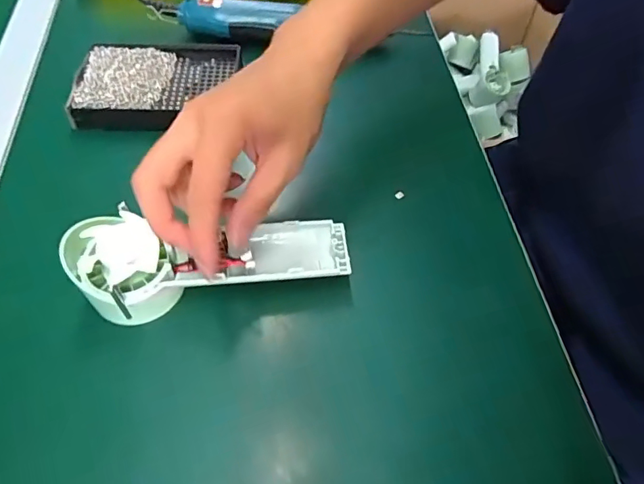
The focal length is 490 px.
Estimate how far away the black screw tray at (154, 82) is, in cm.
43.7
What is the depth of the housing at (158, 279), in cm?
32.2
